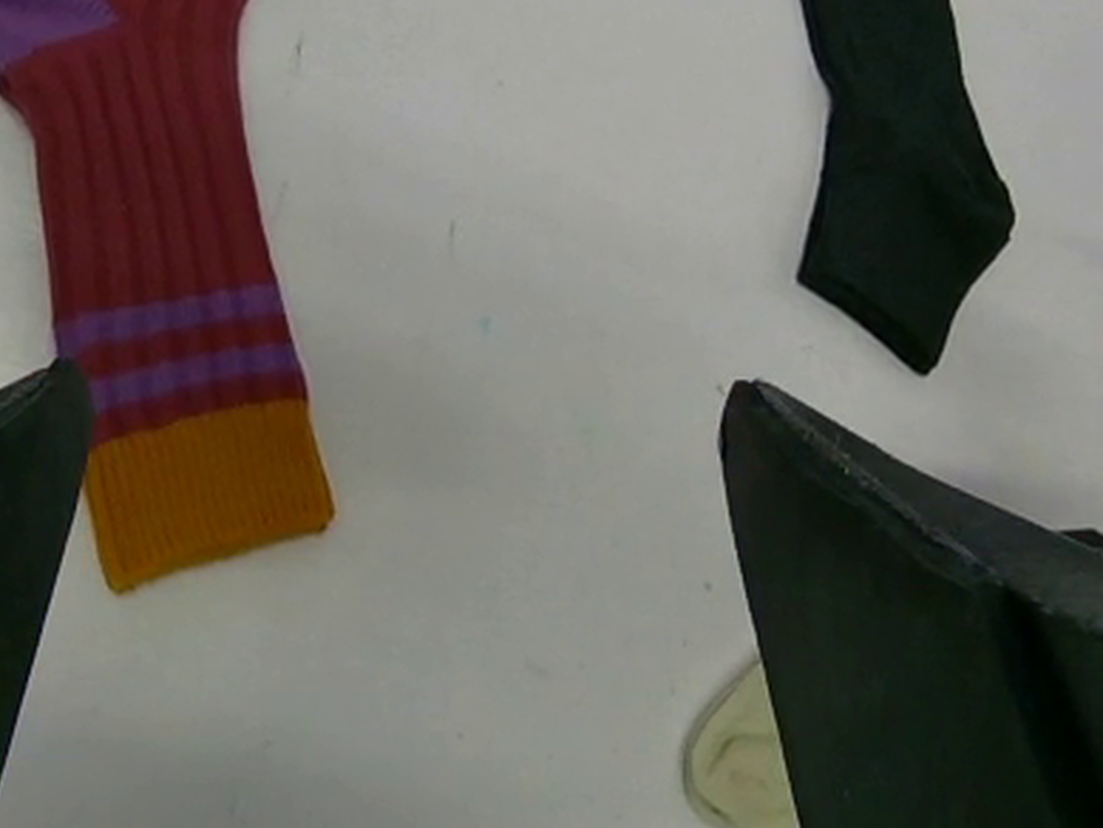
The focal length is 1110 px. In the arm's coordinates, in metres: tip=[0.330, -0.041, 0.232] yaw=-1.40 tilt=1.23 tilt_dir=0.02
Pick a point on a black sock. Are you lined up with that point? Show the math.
Black sock: pixel (914, 216)
Going straight down, the gripper lands at: (144, 522)
Offset right in the image ~ 0.318 m
Offset up in the image ~ 0.148 m
Image right, in the arm's axes = (cos(yaw), sin(yaw)) = (cos(-1.40), sin(-1.40)) = (0.170, -0.985)
Image up, in the arm's axes = (-sin(yaw), cos(yaw)) = (0.985, 0.170)
Move = offset right * image right + offset up * image up = 0.318 * (0.170, -0.985) + 0.148 * (0.985, 0.170) = (0.200, -0.288) m
New position = tip + move = (0.330, -0.041) + (0.200, -0.288) = (0.530, -0.329) m
Distance to move = sqrt(0.200**2 + (-0.288)**2) = 0.351 m
Lined up (within 0.02 m)? 0.351 >= 0.02, so no
